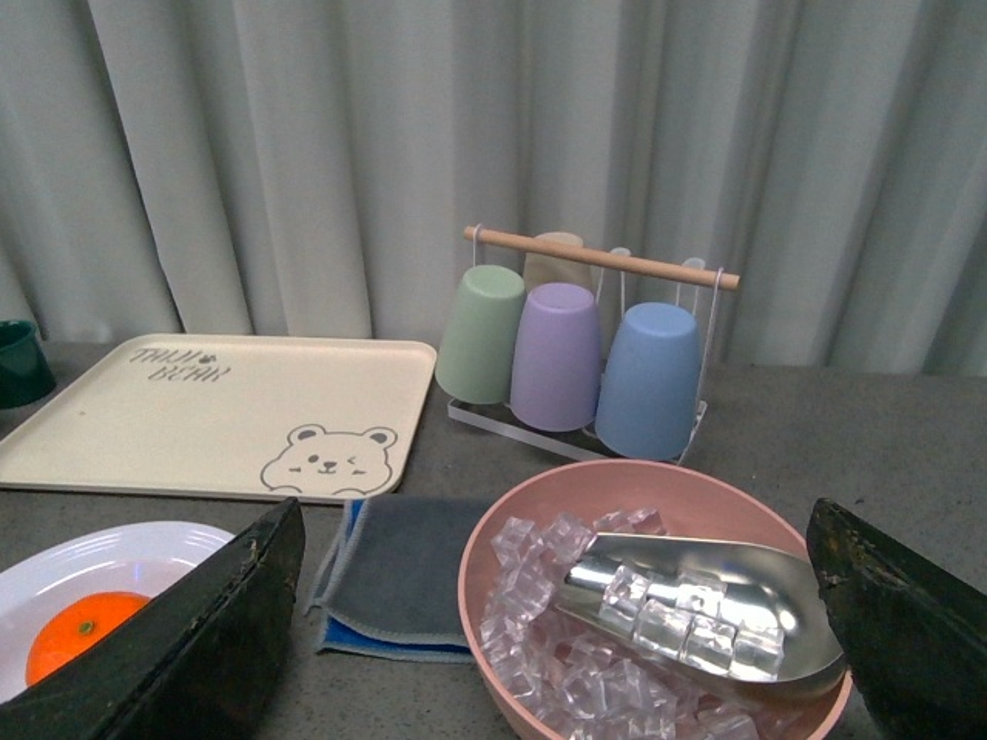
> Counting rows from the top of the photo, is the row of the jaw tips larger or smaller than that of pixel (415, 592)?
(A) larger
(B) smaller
B
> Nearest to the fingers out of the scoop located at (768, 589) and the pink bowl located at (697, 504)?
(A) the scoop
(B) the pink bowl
A
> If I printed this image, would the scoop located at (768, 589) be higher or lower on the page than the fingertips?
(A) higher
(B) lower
B
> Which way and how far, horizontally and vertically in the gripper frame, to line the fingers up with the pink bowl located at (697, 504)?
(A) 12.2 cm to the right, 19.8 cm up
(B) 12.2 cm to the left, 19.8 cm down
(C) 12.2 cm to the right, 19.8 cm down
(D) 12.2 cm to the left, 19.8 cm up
C
